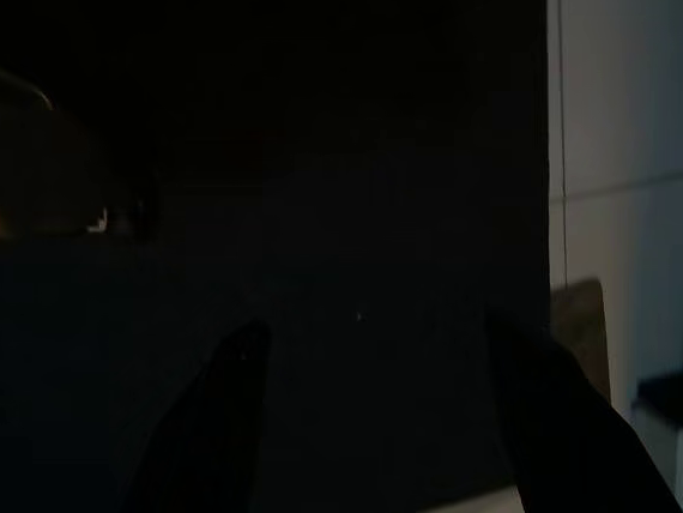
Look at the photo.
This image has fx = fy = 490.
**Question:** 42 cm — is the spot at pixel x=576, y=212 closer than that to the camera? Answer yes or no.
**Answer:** no

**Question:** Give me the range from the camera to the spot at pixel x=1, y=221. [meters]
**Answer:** I'd estimate 0.235 m.

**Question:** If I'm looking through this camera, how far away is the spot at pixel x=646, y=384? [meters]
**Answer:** The depth is 0.927 m.

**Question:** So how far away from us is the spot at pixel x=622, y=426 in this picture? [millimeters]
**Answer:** Estimated at 73 mm.

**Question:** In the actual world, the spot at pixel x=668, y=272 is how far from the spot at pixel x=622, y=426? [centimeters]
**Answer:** They're about 99.3 cm apart.

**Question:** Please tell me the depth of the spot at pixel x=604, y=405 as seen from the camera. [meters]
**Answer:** Close to 0.077 m.

